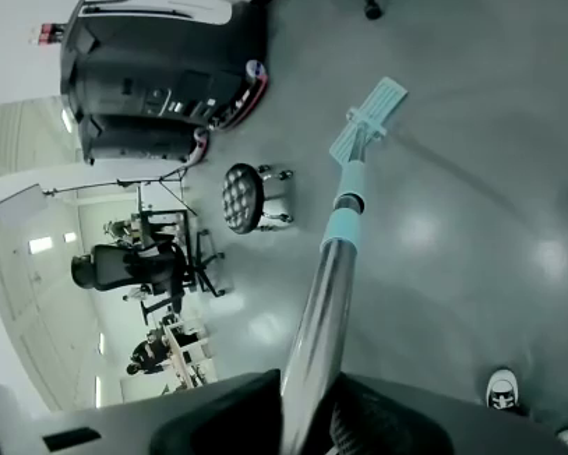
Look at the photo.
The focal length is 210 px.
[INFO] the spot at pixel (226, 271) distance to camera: 175.8 cm
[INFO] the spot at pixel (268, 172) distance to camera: 118.4 cm
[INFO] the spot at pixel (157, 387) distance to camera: 485.4 cm
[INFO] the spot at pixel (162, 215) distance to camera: 248.0 cm
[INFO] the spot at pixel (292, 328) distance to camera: 114.3 cm
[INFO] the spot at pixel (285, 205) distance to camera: 109.8 cm
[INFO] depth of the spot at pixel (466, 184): 48.9 cm
